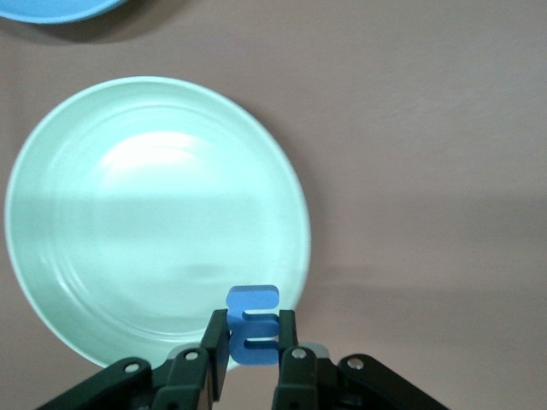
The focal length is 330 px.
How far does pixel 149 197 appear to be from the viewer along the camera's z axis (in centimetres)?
23.0

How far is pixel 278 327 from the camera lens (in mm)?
142

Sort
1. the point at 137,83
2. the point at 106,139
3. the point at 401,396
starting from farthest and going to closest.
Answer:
the point at 106,139, the point at 137,83, the point at 401,396

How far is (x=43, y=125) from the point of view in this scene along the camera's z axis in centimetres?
21.4

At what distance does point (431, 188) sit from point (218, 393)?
6.86 inches

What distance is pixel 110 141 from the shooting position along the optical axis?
22.5 cm

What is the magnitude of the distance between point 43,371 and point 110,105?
8.58 inches

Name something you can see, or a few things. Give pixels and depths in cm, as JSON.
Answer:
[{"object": "green plate", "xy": [127, 214], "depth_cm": 23.3}]

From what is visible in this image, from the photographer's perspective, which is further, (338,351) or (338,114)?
(338,351)

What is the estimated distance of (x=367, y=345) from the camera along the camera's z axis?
23.4 centimetres

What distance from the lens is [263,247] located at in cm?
22.8

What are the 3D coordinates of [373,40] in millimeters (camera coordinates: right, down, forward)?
(62, -104, 206)

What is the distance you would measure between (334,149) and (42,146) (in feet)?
0.644

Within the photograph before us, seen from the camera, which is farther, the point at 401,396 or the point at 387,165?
the point at 387,165

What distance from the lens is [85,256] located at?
9.45 inches

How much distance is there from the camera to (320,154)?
0.219 metres

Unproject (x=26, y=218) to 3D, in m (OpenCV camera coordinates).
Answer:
(-0.175, 0.008, 0.230)

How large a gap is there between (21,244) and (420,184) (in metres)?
0.277
